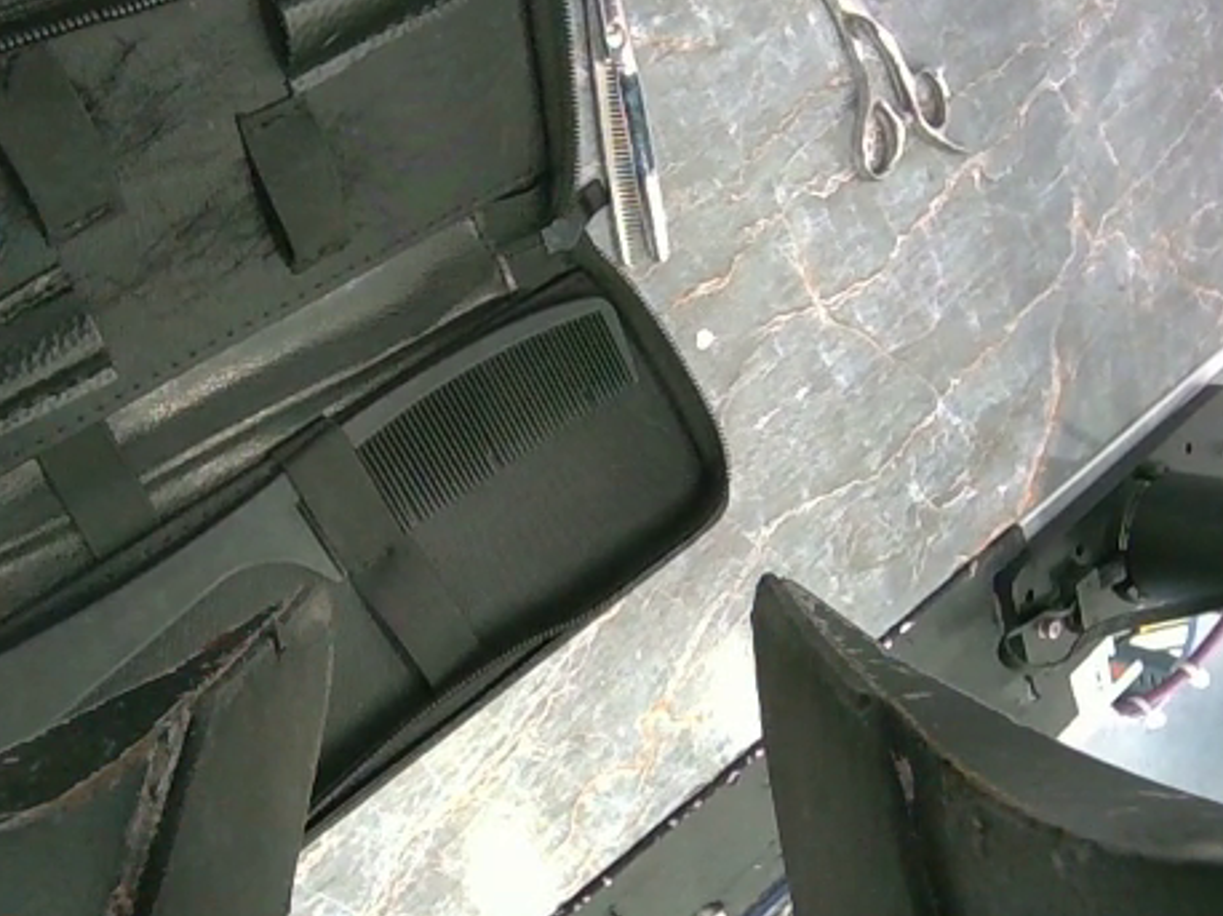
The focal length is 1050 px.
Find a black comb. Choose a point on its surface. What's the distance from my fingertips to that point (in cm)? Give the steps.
Where the fingertips would meet: pixel (540, 600), depth: about 14.9 cm
Black comb: pixel (487, 404), depth: about 30.4 cm
Forward = object depth - fingertip depth = 30.4 - 14.9 = 15.5 cm
Right of the fingertips: about -1.7 cm
Down from the fingertips: about -3.7 cm
Distance = sqrt(forward^2 + right^2 + down^2) = sqrt(15.5^2 + (-1.7)^2 + (-3.7)^2) = 16.0 cm
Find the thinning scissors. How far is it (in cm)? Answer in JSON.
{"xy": [919, 102], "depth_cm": 40.2}
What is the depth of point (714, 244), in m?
0.357
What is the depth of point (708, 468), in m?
0.329
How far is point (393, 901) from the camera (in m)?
0.320
